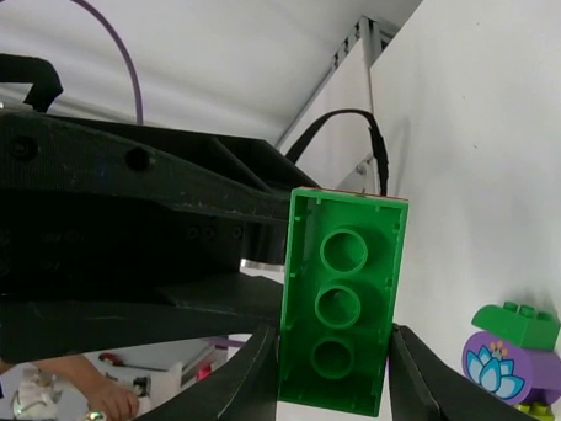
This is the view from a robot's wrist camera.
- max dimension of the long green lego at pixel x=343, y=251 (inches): 2.5
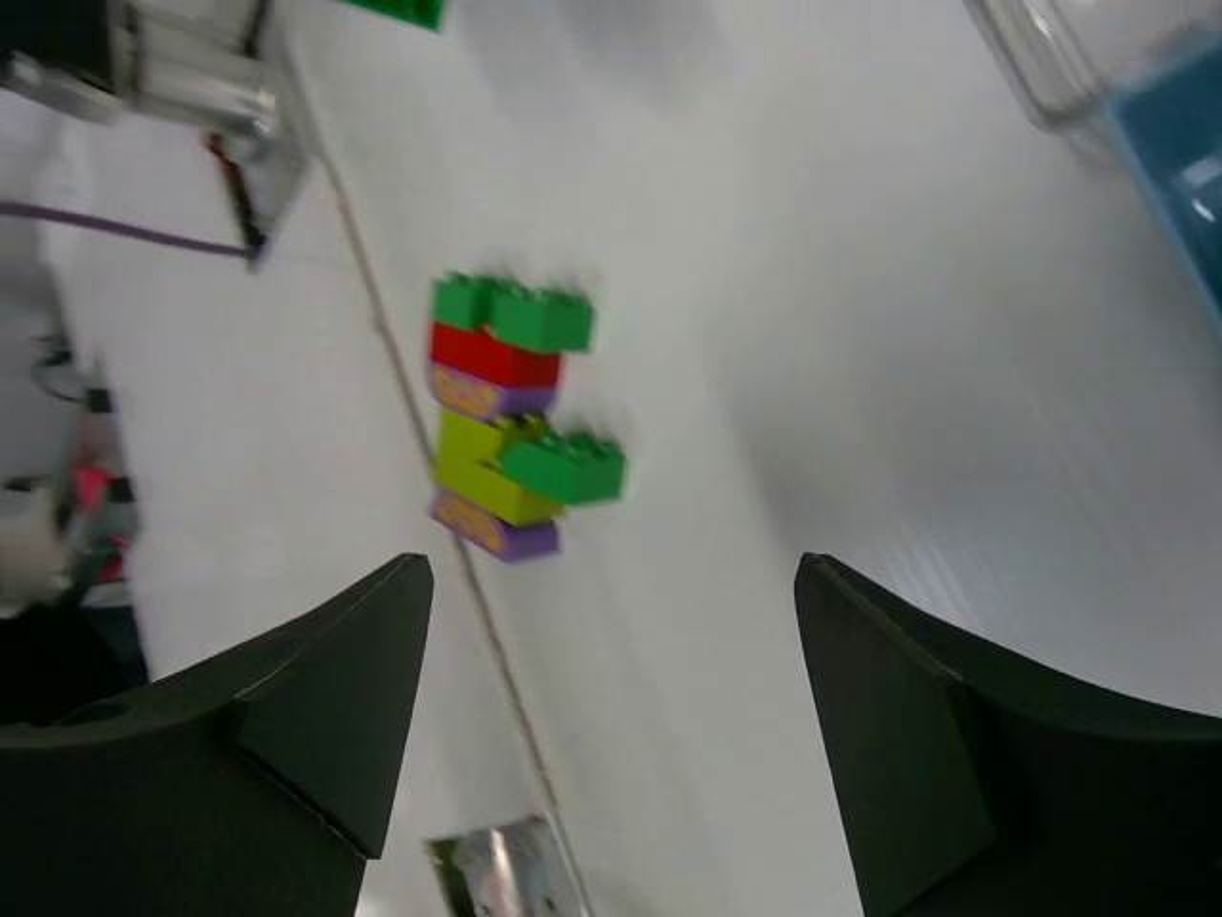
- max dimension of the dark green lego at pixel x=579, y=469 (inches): 2.2
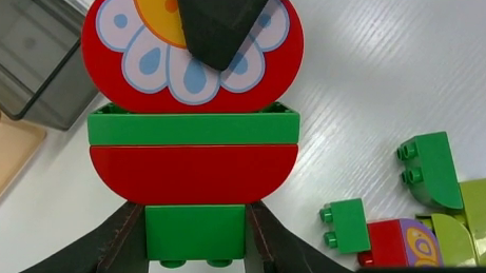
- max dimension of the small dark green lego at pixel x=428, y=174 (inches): 1.8
